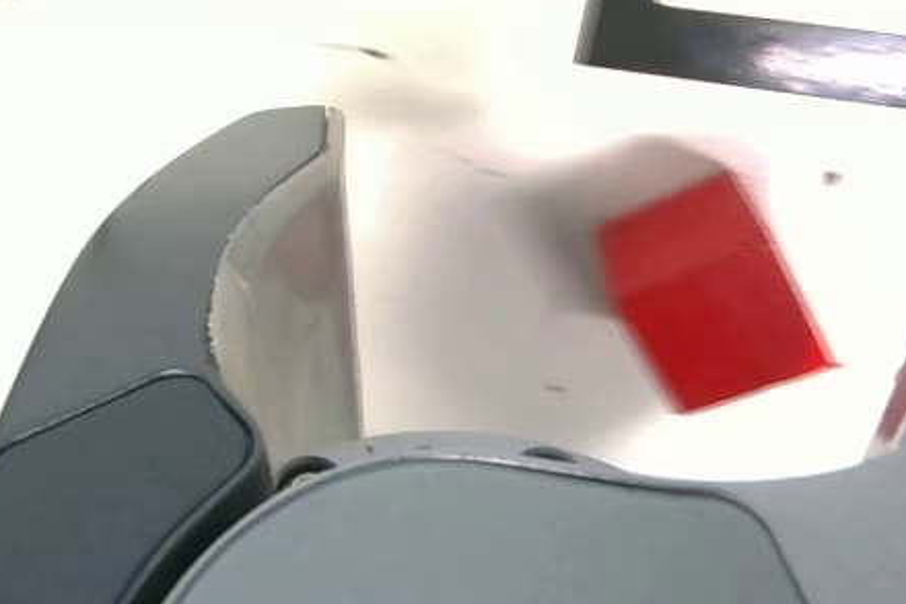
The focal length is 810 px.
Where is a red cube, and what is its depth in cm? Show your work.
Pixel: (701, 285)
Opposite edges: (657, 200), (752, 390)
Span in the image = √((752 - 657)² + (390 - 200)²) = 212 px
Real span ≈ 5.4 cm
Distance = focal length × real span / span in the image = 810 × 5.4 / 212 = 20.6 cm
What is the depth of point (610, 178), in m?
0.224
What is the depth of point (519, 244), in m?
0.238
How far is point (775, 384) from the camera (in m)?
0.193
